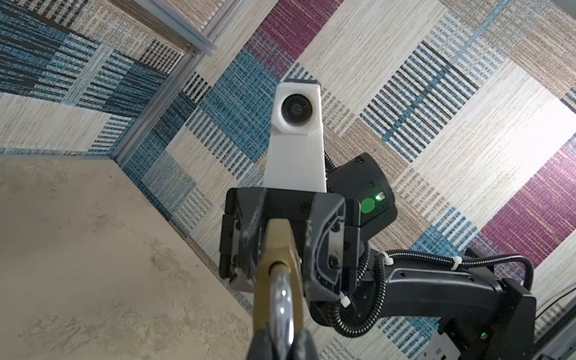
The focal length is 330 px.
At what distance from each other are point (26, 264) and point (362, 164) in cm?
49.4

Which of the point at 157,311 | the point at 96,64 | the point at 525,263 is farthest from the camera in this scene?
the point at 96,64

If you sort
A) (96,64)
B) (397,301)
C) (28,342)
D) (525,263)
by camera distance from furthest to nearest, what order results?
(96,64) > (525,263) > (28,342) > (397,301)

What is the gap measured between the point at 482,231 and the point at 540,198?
134 mm

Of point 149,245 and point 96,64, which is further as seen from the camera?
point 149,245

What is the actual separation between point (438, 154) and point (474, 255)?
0.738ft

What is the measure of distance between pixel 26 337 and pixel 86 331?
0.250ft

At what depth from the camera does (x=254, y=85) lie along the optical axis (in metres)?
0.839

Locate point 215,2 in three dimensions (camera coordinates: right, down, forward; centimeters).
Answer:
(-17.8, -40.6, 78.8)

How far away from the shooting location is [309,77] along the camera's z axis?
2.643ft

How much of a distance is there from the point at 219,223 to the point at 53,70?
1.574 ft

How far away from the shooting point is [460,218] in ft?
2.481

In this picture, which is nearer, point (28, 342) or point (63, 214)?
point (28, 342)

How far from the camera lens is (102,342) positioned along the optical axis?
492 mm

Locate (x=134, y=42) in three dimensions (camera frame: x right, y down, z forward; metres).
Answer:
(-0.327, -0.274, 0.693)

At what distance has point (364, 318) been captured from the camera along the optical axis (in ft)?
1.159

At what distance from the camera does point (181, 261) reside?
0.770 meters

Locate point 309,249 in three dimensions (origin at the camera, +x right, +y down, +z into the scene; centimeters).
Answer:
(1.1, 3.2, 17.2)

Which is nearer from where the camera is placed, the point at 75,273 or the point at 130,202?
the point at 75,273

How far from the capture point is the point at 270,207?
0.240 metres

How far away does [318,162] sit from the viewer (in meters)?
0.240

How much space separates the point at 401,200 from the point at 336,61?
34.3 cm

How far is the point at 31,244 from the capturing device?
0.518 metres
